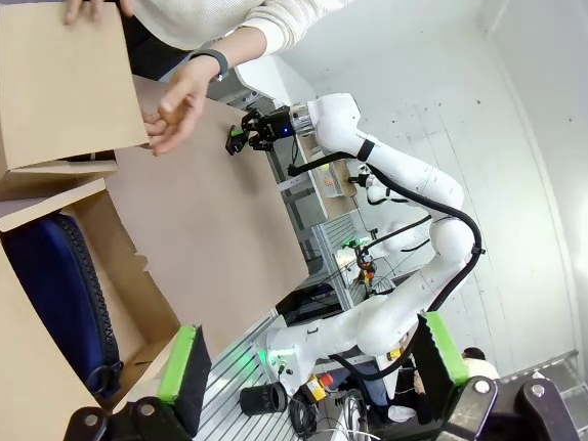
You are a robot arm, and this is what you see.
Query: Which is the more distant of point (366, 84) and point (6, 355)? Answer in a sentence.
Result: Point (366, 84) is further.
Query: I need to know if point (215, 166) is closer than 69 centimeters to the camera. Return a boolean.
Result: False
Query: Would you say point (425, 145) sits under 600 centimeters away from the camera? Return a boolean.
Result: True
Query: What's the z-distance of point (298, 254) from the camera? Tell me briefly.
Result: About 118.4 centimeters from the camera.
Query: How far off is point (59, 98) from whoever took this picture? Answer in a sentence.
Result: It's 38.4 centimeters away.
